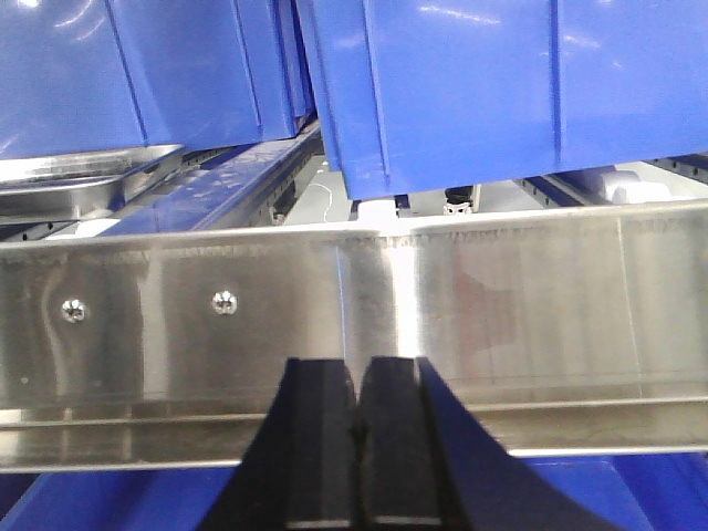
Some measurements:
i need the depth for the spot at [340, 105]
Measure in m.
Roughly 0.323 m

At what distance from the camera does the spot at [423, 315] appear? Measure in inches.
Roughly 8.2 in

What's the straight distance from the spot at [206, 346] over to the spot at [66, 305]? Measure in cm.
Roughly 5.5 cm

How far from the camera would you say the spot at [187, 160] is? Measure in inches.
Roughly 19.8 in

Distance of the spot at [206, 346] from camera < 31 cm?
Yep

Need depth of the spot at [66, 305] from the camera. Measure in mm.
Roughly 212 mm

